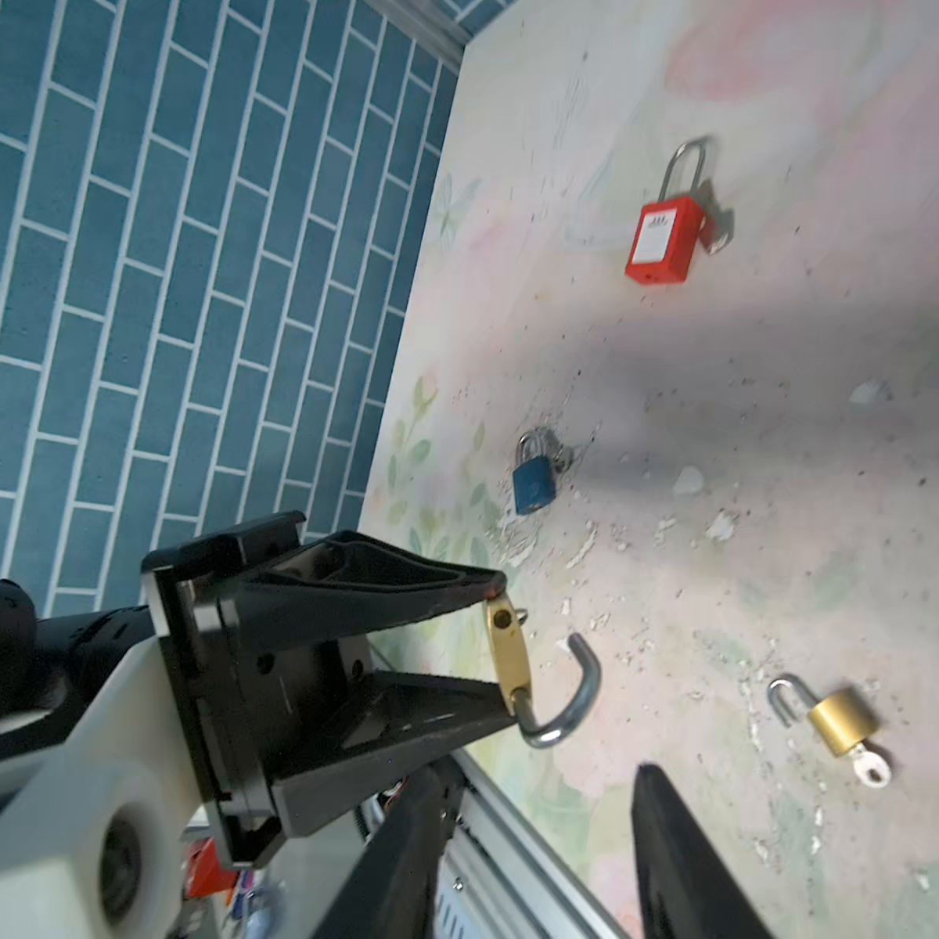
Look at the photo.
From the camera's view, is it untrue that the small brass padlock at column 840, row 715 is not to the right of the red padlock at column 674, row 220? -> yes
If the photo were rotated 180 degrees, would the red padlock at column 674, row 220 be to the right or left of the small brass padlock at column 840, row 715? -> right
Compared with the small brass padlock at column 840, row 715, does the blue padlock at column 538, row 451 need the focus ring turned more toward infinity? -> yes
